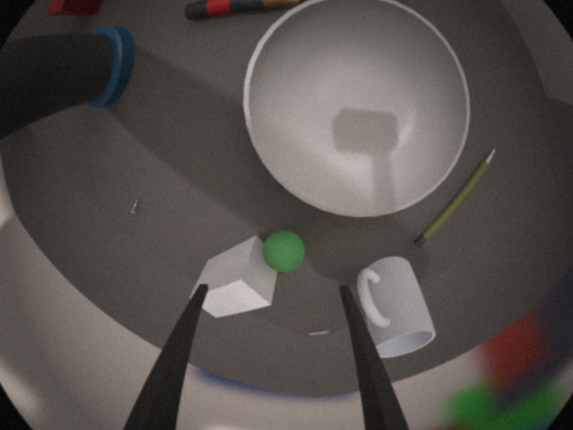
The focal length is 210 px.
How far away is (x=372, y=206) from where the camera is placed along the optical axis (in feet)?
0.46

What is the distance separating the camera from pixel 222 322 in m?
1.63

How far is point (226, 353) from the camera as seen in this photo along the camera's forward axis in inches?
86.85

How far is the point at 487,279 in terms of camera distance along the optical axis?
1.07 meters

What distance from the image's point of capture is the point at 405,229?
18.8 centimetres

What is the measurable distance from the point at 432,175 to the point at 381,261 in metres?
0.12

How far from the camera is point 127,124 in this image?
6.08 inches

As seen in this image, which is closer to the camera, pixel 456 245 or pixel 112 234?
pixel 456 245

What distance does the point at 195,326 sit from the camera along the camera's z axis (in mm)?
101

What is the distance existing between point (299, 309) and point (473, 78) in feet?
1.13

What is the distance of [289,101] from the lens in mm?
131

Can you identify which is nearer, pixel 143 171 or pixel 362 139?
pixel 362 139

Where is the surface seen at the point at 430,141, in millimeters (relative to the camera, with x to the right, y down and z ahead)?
(108, -55, 123)

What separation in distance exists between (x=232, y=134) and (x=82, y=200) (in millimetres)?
1798

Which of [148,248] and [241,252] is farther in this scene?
[148,248]

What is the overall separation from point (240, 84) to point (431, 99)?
14.3 cm

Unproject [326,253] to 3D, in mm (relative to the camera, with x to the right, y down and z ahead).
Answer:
(43, 41, 215)
